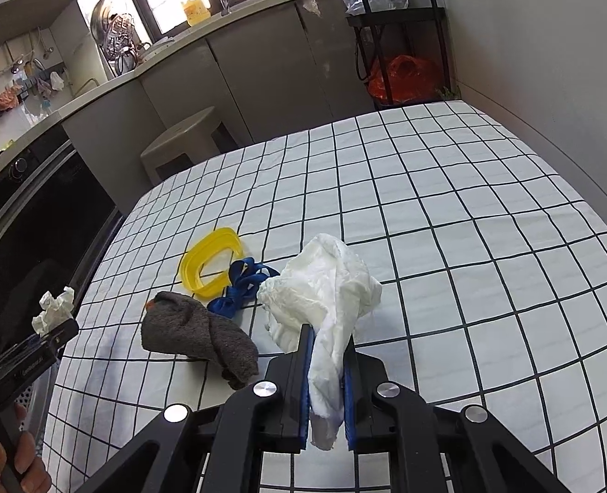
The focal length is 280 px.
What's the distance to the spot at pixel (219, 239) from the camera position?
29.5 centimetres
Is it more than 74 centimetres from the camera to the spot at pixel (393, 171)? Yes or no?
no
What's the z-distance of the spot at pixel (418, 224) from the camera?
23.0 centimetres
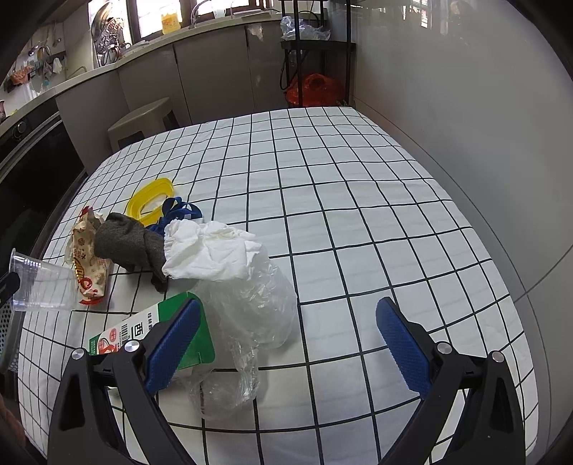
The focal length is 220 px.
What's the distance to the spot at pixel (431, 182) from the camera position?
24.4 centimetres
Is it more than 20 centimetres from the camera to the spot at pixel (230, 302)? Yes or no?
no
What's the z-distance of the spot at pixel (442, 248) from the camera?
18.3 centimetres
